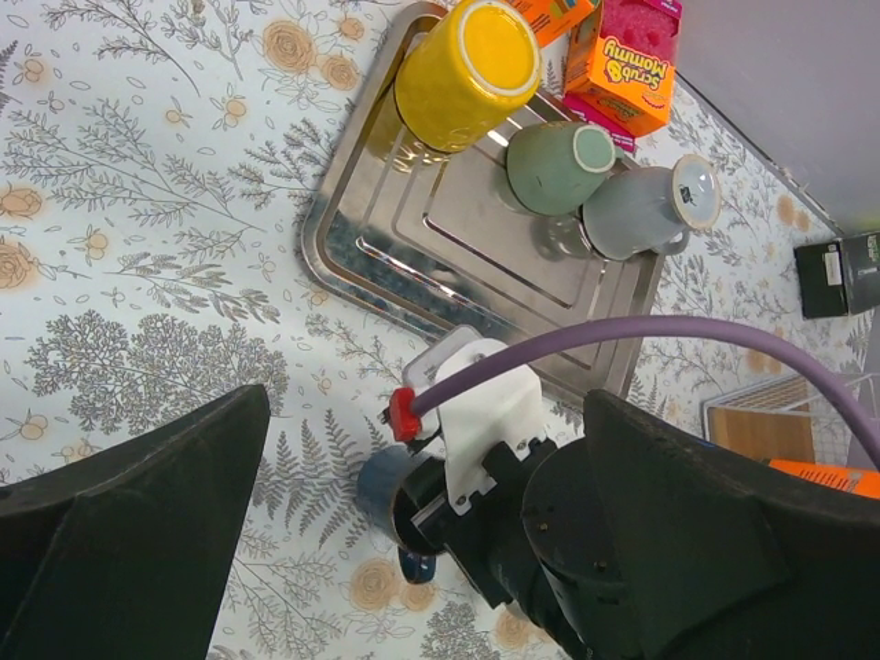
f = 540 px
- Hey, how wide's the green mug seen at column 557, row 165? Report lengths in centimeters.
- 8.5cm.
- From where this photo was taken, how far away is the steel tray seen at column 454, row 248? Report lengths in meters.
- 0.458m.
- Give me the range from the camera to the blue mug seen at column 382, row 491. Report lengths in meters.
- 0.351m.
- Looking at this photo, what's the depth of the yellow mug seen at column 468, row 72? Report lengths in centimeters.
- 36.8cm.
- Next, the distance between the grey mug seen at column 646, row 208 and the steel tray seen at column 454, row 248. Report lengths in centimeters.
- 17.5cm.
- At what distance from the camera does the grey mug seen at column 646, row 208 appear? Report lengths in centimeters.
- 47.3cm.
